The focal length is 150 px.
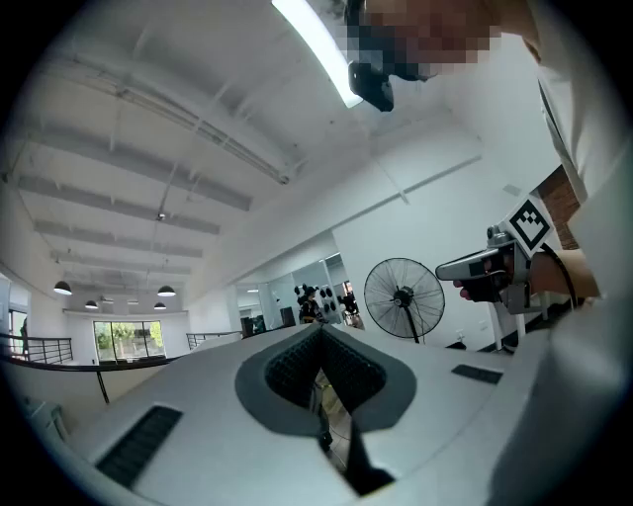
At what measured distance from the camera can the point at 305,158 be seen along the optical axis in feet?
7.099

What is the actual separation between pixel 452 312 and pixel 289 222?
258.8 centimetres

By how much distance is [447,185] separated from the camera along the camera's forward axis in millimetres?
1411

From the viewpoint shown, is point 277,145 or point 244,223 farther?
point 244,223

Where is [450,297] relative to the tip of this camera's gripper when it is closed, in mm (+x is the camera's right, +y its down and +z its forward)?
(1386, 443, 1134)

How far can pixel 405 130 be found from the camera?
66.08 inches

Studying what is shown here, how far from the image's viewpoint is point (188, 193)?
2138 millimetres

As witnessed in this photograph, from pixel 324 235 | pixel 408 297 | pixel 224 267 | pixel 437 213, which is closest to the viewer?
pixel 408 297

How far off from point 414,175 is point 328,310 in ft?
12.382

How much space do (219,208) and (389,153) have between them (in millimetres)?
3554

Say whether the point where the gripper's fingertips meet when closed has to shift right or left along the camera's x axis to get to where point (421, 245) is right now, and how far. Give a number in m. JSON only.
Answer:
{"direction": "right", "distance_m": 1.173}

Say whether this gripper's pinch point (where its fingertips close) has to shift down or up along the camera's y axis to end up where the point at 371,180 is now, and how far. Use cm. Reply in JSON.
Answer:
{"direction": "up", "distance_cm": 103.0}

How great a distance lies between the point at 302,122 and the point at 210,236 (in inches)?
154.52

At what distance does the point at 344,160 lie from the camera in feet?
6.984

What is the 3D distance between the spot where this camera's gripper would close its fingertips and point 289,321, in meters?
2.558

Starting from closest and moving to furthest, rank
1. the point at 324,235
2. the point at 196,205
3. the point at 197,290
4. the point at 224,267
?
the point at 324,235 → the point at 196,205 → the point at 224,267 → the point at 197,290

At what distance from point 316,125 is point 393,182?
4.630ft

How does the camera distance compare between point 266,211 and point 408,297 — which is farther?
point 266,211

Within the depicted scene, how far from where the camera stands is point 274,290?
17.393ft

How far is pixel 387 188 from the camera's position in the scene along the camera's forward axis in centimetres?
176.0

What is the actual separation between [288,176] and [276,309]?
4434mm

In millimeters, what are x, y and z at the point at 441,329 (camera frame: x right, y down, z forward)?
(1324, 848, 1234)

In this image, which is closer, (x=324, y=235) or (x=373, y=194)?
(x=373, y=194)

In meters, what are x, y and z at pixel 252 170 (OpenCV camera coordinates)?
(-1.202, -1.474, 2.397)

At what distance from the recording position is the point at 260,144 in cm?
179.3

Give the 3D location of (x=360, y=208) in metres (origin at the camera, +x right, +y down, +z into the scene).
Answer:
(0.555, -0.578, 1.911)

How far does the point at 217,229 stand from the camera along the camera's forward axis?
3736 mm
